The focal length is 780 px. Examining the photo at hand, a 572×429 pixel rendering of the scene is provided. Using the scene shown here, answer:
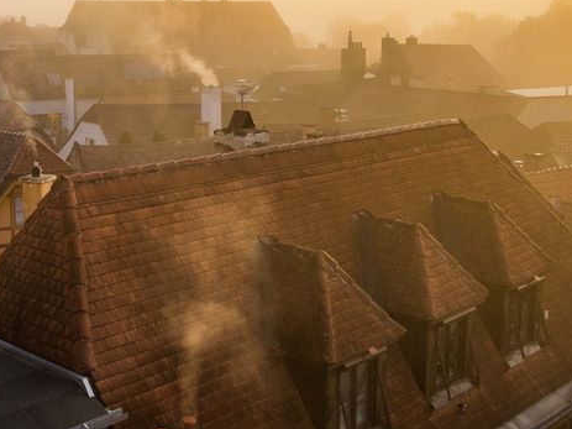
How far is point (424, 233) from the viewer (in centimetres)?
1236

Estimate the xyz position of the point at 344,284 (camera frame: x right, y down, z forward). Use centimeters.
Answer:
(75, 92, 1076)

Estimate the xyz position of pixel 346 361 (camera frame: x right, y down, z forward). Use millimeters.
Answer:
(728, 1821, 10197)

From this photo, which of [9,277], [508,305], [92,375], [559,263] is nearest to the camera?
[92,375]

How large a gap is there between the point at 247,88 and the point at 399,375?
38.5m

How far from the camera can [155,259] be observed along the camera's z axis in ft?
34.4

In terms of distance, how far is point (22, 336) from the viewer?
9907mm

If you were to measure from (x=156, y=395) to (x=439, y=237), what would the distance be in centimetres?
666

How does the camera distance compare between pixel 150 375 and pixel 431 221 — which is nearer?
pixel 150 375

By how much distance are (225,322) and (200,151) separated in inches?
765

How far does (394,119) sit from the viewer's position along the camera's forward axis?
41.6 m

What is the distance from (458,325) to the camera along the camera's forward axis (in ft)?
41.0

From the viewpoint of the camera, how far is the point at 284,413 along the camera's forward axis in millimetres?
10283

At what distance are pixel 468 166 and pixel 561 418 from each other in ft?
16.9

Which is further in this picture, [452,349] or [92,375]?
[452,349]

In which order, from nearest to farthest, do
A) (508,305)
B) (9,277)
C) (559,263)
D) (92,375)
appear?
(92,375) < (9,277) < (508,305) < (559,263)

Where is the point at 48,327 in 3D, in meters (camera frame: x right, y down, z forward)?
(-2.96, 1.41, 9.68)

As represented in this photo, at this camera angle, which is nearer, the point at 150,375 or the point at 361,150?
the point at 150,375

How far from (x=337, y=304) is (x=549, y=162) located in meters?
25.5

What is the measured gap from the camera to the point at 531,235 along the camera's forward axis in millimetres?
16275

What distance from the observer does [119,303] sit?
32.2 ft

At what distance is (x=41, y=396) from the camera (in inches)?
338

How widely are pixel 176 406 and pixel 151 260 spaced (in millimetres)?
1986
